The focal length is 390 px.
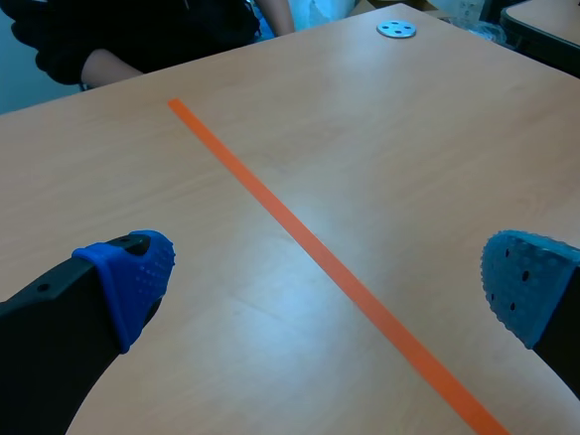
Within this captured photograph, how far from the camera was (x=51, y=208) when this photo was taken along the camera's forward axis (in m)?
0.428

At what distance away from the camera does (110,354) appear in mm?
90

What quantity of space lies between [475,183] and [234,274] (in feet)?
1.018

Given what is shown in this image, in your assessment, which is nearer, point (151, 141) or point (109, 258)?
point (109, 258)

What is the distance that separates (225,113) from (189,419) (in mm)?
404

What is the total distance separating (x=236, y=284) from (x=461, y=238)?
0.786 feet

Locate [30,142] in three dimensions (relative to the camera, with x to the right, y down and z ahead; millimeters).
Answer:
(-332, -96, 504)

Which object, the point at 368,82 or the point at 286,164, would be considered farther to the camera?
the point at 368,82

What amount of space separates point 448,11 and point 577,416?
2.845 m

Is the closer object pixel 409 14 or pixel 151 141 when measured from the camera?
pixel 151 141

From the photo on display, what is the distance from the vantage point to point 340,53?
700 millimetres

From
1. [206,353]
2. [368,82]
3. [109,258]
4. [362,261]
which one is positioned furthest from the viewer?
[368,82]

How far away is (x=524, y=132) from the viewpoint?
54.7cm

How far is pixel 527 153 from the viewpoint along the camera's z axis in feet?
1.688

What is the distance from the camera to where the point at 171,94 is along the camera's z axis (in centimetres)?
59.0

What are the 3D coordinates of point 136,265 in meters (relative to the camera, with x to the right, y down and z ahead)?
(-0.037, 0.012, 0.094)

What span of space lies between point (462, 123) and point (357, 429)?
1.471 feet

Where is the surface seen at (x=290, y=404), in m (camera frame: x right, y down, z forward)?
(0.000, 0.144, 0.293)

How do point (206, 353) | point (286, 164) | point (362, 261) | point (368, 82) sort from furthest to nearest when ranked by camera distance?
point (368, 82), point (286, 164), point (362, 261), point (206, 353)

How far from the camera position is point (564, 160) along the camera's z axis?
1.662 ft

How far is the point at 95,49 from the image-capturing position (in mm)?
802

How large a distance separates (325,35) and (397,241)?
1.676ft

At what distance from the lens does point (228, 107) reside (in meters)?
0.569
